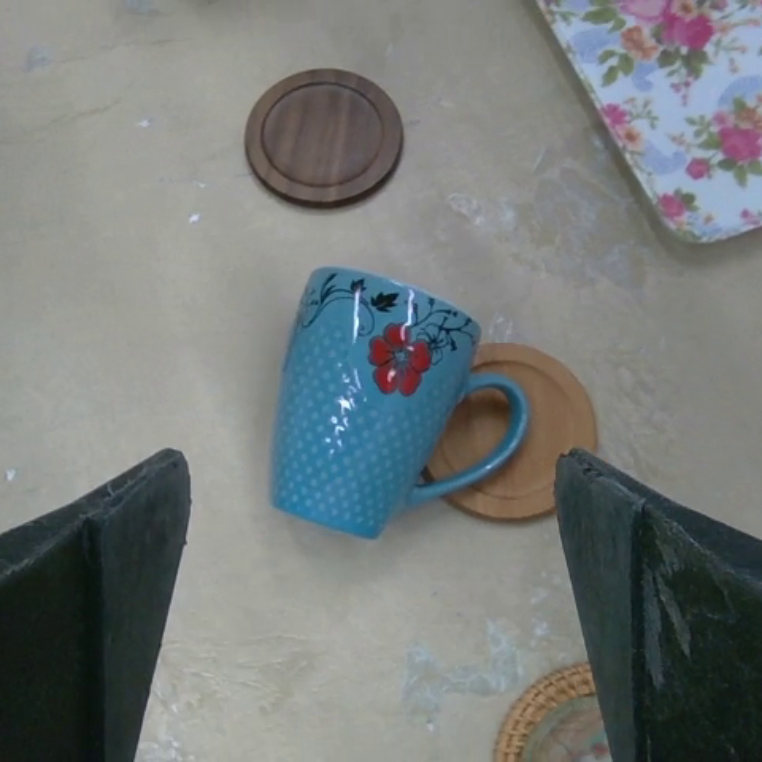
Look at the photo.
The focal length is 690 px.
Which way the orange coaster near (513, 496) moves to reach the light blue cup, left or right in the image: left.
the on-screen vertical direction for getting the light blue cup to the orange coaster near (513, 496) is down
